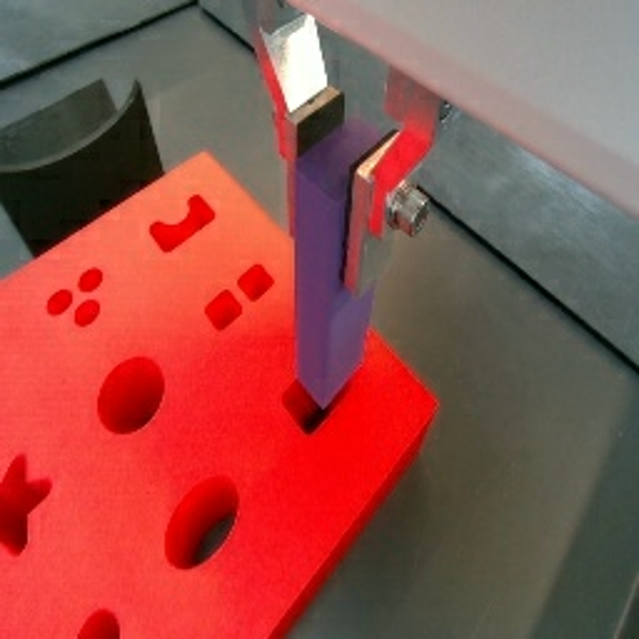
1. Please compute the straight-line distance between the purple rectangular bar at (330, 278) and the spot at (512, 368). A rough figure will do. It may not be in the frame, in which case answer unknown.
Looks like 0.20 m.
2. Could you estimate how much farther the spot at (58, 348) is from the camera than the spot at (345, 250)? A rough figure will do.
Looks like 0.09 m.
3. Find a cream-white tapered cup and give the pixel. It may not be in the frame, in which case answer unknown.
unknown
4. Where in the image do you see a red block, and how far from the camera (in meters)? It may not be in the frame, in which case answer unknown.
(178, 428), 0.20 m
